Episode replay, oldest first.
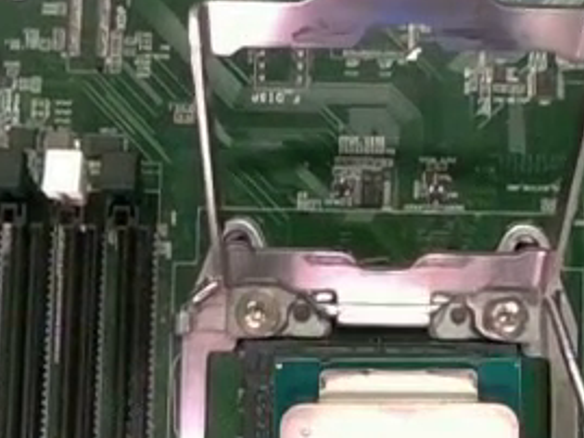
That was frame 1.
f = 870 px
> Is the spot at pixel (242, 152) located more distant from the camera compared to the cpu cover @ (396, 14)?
yes
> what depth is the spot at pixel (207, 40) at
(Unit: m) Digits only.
0.126
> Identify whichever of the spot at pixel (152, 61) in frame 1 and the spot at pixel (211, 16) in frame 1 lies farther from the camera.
spot at pixel (152, 61) in frame 1
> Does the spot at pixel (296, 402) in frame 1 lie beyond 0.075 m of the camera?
yes
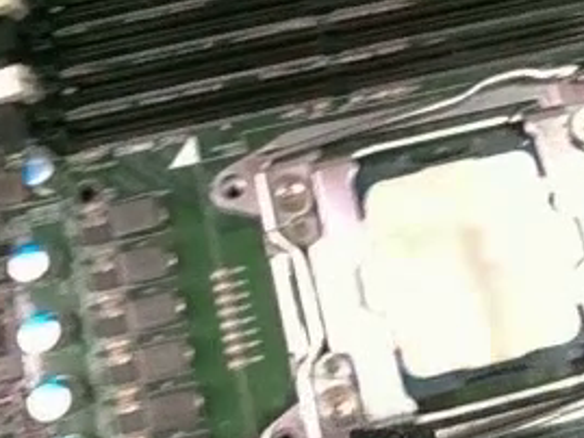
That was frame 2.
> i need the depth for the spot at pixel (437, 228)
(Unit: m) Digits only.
0.185
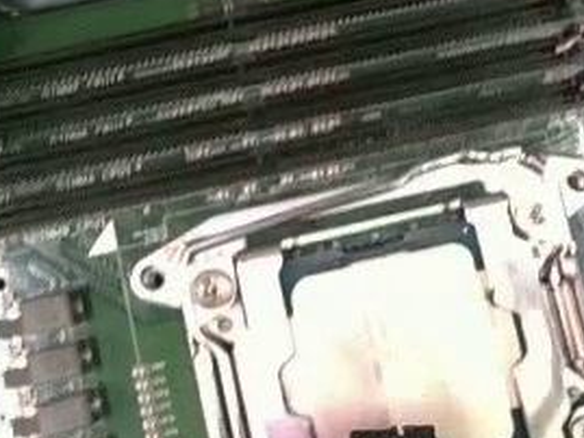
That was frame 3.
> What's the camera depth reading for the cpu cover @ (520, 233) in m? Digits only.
0.180
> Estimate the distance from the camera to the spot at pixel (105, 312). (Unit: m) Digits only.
0.187
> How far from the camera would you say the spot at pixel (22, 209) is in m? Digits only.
0.186
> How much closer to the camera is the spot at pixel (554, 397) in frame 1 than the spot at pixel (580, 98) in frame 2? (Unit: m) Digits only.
0.027
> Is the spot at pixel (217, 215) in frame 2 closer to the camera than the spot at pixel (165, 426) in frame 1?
no
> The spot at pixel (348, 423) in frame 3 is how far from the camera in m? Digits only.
0.177
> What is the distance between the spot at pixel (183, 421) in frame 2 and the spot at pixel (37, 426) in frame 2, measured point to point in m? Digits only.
0.032
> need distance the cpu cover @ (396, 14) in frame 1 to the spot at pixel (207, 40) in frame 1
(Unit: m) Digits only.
0.028
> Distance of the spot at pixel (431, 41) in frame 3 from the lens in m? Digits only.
0.187
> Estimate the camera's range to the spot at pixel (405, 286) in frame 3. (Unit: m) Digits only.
0.178
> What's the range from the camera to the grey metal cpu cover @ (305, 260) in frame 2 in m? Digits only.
0.188
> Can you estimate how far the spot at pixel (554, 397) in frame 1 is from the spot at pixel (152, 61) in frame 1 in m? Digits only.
0.102
